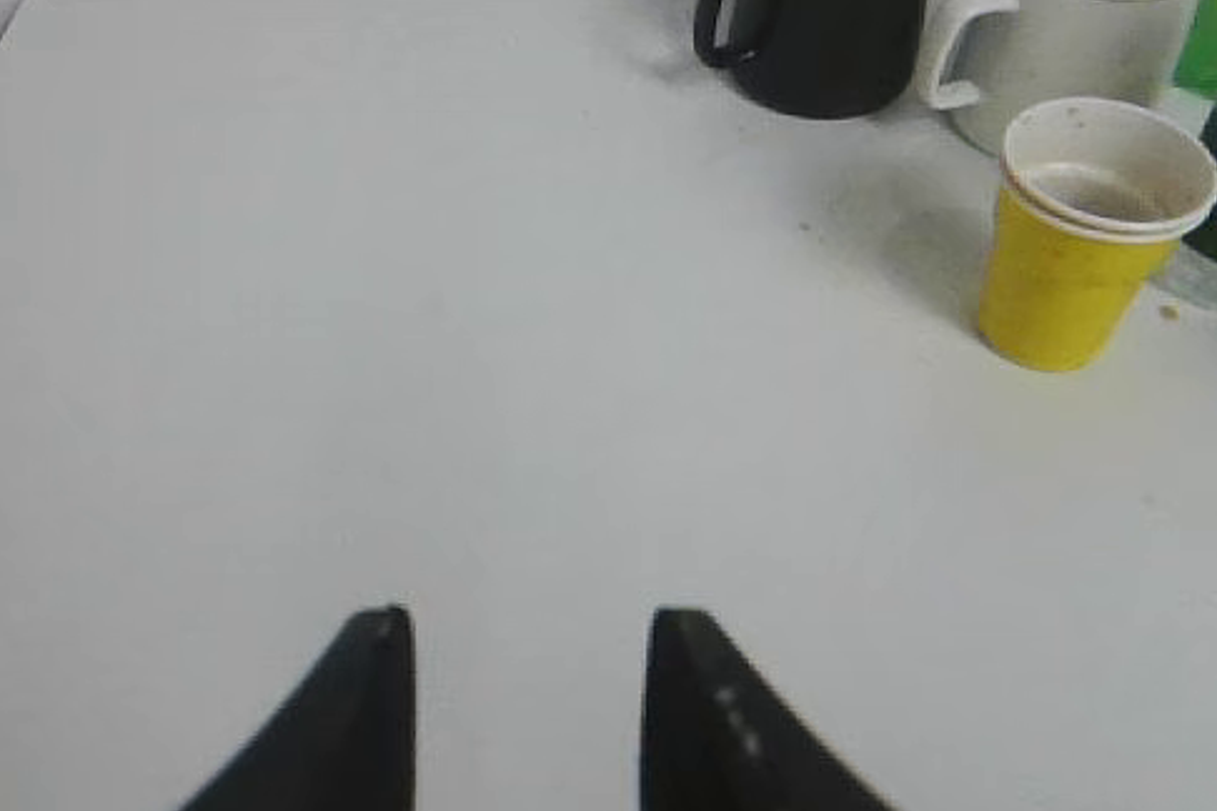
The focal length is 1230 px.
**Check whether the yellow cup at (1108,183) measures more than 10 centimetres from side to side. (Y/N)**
N.

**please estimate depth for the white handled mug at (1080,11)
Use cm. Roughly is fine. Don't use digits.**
Fifty-one centimetres.

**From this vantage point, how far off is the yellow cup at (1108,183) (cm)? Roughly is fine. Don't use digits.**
Forty-seven centimetres.

